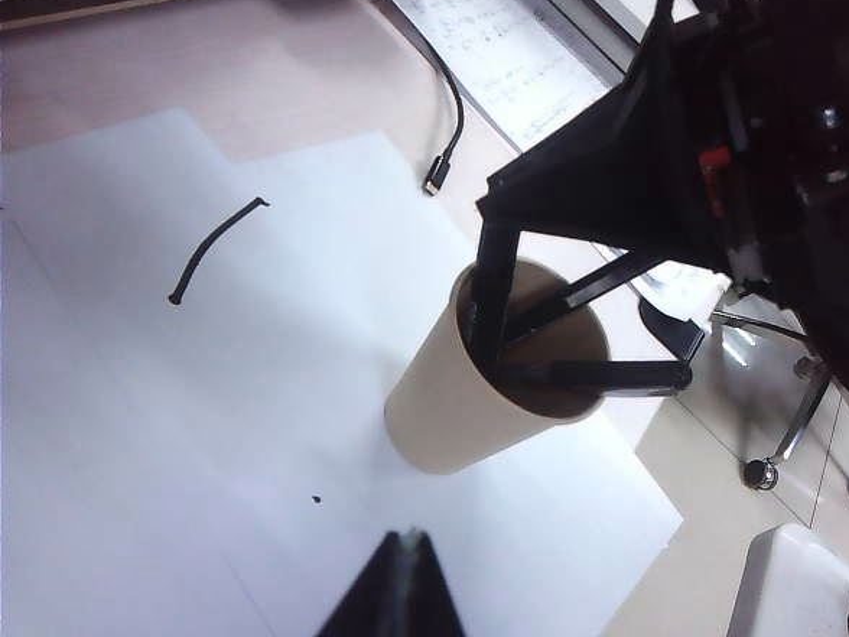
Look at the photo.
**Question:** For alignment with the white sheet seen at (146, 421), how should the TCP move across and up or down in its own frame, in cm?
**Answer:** left 12.2, down 9.3

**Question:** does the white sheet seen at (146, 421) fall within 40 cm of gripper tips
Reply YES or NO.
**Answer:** YES.

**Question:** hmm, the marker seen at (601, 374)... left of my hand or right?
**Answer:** right

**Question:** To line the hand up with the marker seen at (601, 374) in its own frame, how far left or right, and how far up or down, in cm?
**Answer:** right 5.6, down 6.9

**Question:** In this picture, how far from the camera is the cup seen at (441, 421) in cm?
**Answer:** 26.6

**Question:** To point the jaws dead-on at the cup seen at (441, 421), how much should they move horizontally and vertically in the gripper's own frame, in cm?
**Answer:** left 0.6, down 9.6

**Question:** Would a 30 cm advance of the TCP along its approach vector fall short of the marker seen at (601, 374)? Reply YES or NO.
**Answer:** NO.

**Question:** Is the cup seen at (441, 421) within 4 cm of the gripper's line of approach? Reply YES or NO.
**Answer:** NO.

